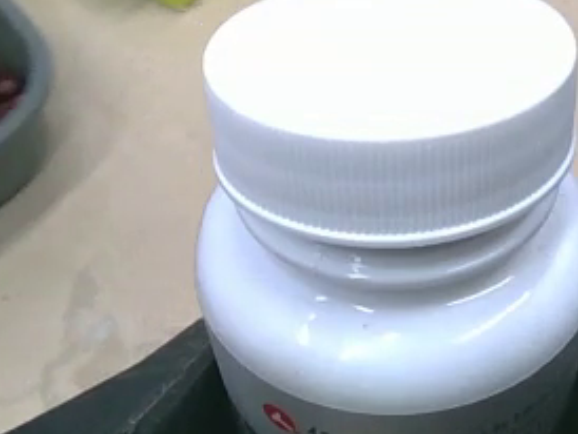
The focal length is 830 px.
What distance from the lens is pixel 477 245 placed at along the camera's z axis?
81mm

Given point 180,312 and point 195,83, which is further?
point 195,83

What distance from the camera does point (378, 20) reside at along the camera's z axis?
0.088m

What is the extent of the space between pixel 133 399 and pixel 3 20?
399 mm

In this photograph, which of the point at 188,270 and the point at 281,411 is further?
the point at 188,270

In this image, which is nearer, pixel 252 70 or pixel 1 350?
pixel 252 70

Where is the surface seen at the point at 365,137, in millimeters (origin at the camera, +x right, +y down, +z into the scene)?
(7, -7, 71)

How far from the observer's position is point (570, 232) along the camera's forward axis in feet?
0.304

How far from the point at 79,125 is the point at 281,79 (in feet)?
1.417

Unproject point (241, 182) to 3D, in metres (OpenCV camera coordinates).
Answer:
(-0.004, -0.003, 0.082)

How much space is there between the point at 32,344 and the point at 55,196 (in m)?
0.085

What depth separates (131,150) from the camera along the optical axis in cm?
48.3

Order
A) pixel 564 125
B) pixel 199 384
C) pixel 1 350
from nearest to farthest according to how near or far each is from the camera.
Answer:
pixel 564 125 < pixel 199 384 < pixel 1 350

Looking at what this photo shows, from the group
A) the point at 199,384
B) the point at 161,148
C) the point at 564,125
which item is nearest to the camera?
the point at 564,125

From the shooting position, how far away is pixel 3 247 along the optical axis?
0.452 m

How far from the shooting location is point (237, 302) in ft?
0.309

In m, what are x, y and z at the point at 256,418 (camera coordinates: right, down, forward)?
(-0.004, 0.025, 0.105)

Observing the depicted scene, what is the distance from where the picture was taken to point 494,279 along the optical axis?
0.086 m

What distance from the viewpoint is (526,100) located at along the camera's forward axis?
0.241 feet

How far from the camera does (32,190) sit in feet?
1.545

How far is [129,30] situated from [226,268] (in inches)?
18.34
